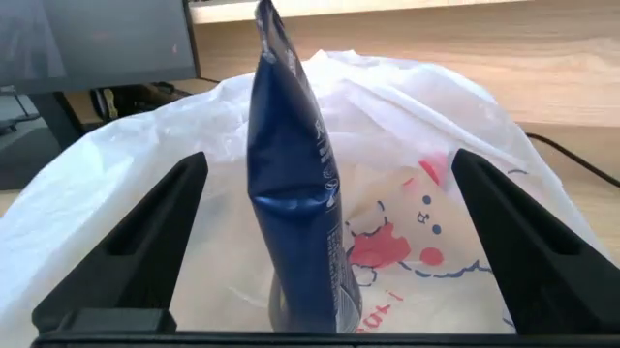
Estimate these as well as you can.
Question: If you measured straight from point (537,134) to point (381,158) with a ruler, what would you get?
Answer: 28.3 cm.

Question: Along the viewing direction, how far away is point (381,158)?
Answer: 24.7 cm.

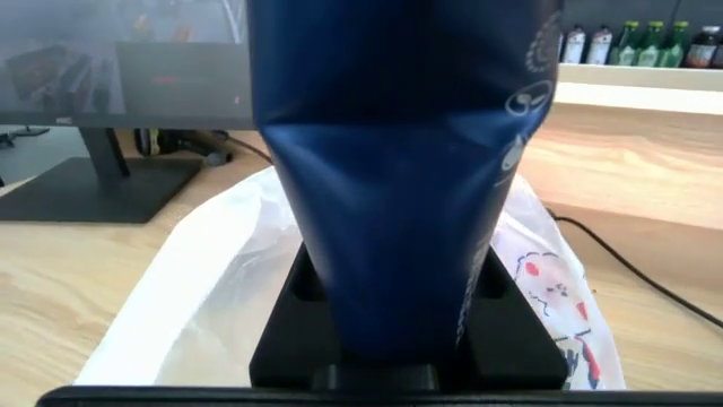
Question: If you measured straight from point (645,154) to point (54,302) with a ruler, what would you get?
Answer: 63.2 cm.

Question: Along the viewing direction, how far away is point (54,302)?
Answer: 34.0 cm.

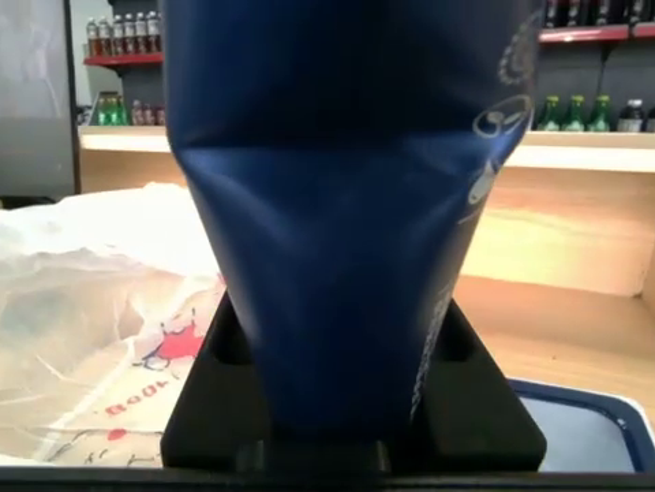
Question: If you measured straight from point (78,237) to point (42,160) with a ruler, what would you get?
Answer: 25.4 cm.

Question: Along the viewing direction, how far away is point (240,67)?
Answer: 4.2 cm.

